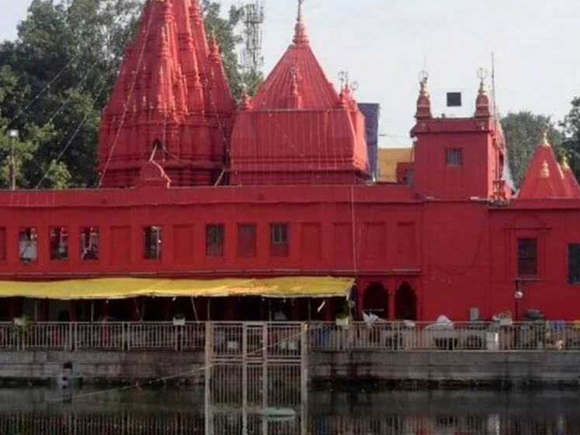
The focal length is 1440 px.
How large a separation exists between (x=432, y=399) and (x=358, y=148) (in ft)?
44.4

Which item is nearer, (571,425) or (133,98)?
(571,425)

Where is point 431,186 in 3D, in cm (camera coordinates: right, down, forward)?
(468, -104, 4745)

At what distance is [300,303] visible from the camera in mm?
48587

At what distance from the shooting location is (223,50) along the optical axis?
7967 cm

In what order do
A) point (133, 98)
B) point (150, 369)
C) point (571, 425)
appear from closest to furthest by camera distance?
point (571, 425)
point (150, 369)
point (133, 98)

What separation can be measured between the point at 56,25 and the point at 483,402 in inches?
1772

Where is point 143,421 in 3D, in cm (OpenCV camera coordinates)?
(-386, 538, 3798)

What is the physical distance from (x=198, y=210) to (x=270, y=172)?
3.61m

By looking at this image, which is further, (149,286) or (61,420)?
(149,286)

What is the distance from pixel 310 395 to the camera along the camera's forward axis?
42.0 m

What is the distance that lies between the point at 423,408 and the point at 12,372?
13.4m

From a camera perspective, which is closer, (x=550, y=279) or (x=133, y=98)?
(x=550, y=279)

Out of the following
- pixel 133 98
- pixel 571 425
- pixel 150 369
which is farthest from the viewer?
pixel 133 98

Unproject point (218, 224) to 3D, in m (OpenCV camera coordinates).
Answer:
(-2.42, 0.22, 48.73)

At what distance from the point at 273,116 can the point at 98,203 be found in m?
7.07

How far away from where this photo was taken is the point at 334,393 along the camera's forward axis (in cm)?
4253

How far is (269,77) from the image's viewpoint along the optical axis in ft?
174

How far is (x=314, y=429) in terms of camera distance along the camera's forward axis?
36.3 meters

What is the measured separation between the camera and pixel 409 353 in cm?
4345

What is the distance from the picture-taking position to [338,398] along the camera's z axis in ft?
137

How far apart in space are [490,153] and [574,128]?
1211 inches

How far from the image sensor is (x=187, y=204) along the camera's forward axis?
161ft
